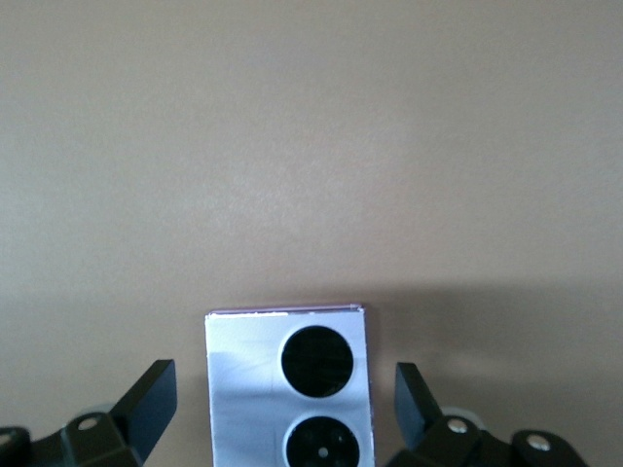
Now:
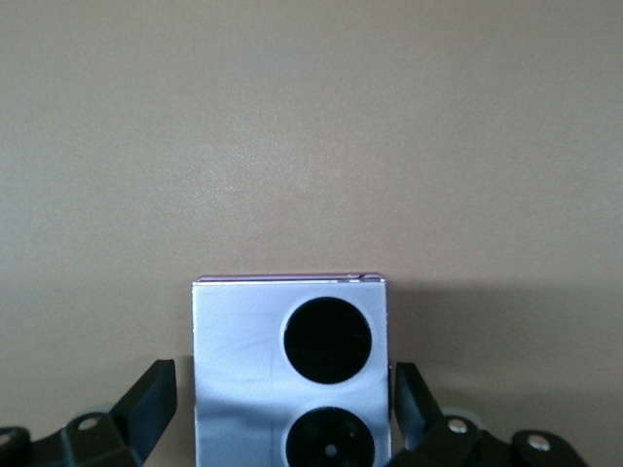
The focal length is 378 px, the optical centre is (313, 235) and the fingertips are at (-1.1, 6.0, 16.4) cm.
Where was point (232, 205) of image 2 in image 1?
[235, 248]
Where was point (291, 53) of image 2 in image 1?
[279, 117]
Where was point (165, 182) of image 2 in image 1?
[178, 229]
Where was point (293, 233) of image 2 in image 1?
[288, 268]
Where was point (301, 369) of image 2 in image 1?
[296, 385]
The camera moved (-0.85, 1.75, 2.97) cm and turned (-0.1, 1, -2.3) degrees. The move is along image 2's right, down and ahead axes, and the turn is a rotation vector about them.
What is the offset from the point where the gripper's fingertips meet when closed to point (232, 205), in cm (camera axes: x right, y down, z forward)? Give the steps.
Match in image 1: (235, 248)
Lens distortion: small
Without the rotation = (235, 248) rotated by (0.1, -1, 2.3) degrees = (228, 244)
Shift in y = 244 - 205 = 39 px
Pixels from centre = 244 - 235 = 9 px
Depth = (focal length · move down - pixels from centre · move ahead) / shift = (378 · 1.75 - 9 · 2.97) / 39 = (661.5 - 26.73) / 39 = 634.77 / 39 = 16.3 cm
Right of the camera = (x - centre x) · depth / focal length = (232 - 313) · 16.3 / 378 = -3.5 cm
Down from the camera = (y - centre y) · depth / focal length = (205 - 235) · 16.3 / 378 = -1.3 cm
From the fingertips = (right, down, depth) - fingertips = (-3.5, -1.3, 16.3) - (-1.1, 6.0, 16.4) = (-2.4, -7.3, -0.1) cm
Between the fingers? no
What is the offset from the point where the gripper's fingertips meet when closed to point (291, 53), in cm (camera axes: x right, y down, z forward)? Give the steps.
Match in image 1: (279, 117)
Lens distortion: small
Without the rotation = (279, 117) rotated by (0.1, -1, 2.3) degrees = (277, 115)
Shift in y = 115 - 53 = 62 px
Pixels from centre = 115 - 235 = -120 px
Depth = (focal length · move down - pixels from centre · move ahead) / shift = (378 · 1.75 - (-120) · 2.97) / 62 = (661.5 - (-356.4)) / 62 = 1017.9 / 62 = 16.4 cm
Right of the camera = (x - centre x) · depth / focal length = (291 - 313) · 16.4 / 378 = -1.0 cm
Down from the camera = (y - centre y) · depth / focal length = (53 - 235) · 16.4 / 378 = -7.9 cm
From the fingertips = (right, down, depth) - fingertips = (-1.0, -7.9, 16.4) - (-1.1, 6.0, 16.4) = (0.1, -13.9, 0.0) cm
Between the fingers? no
